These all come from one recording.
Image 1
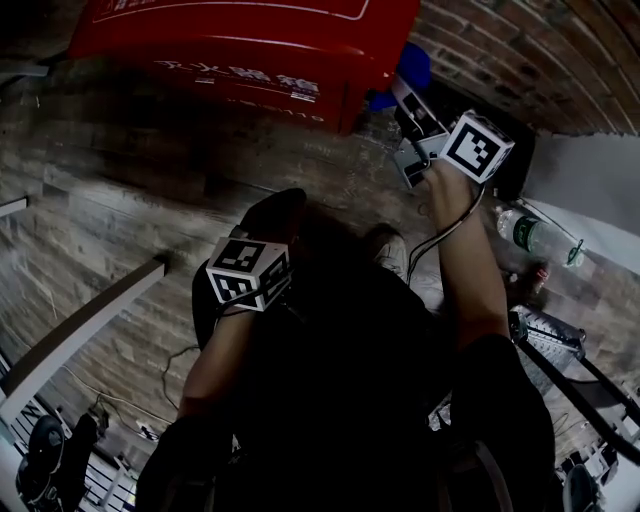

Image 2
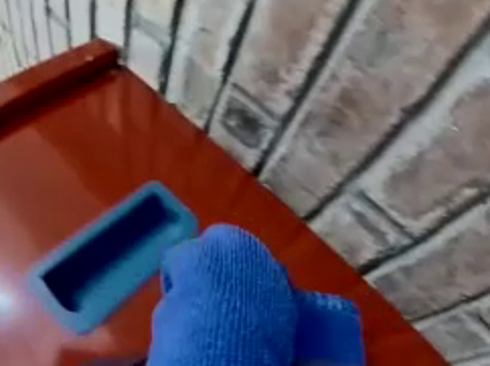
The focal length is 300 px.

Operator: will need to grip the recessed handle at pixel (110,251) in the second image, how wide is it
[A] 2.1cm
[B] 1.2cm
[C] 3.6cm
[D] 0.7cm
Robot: [C]
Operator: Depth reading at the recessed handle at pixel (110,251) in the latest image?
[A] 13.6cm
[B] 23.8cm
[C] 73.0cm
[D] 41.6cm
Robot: [A]
